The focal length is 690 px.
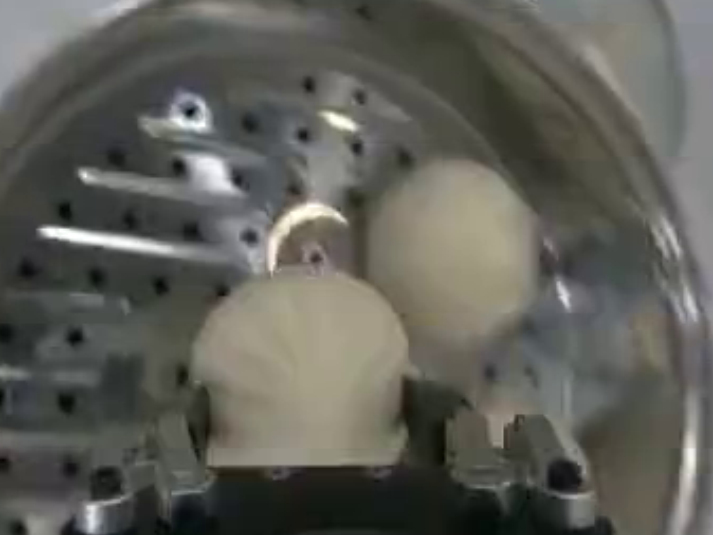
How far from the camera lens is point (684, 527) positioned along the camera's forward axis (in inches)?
10.95

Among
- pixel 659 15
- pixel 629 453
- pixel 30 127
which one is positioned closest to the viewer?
pixel 30 127

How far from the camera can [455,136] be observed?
1.023 ft

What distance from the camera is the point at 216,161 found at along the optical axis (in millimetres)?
267

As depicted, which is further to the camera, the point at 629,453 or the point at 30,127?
the point at 629,453

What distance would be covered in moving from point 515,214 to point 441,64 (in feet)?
0.23

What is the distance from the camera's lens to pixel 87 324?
9.55 inches

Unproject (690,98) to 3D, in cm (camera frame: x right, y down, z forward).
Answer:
(28.2, -14.5, 61.4)

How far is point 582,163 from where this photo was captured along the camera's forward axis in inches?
11.74

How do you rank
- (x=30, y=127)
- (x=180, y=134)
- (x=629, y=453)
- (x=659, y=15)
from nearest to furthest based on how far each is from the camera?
1. (x=30, y=127)
2. (x=180, y=134)
3. (x=629, y=453)
4. (x=659, y=15)

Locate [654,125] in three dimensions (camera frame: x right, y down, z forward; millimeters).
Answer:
(239, -116, 583)

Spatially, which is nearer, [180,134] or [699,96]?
[180,134]

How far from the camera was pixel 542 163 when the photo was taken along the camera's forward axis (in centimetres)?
31.2

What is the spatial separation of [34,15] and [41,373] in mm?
243

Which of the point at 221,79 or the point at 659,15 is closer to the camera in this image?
the point at 221,79

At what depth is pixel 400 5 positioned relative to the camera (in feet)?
0.82

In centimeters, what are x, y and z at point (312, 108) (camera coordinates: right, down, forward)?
(-1.9, -6.6, 28.7)

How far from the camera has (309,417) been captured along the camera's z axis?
17.7cm

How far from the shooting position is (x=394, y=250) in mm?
279

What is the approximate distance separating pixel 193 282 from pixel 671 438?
199 millimetres

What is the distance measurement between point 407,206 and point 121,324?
0.395 feet

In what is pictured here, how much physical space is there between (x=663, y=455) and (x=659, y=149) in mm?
357

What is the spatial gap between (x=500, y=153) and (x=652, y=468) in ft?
0.47
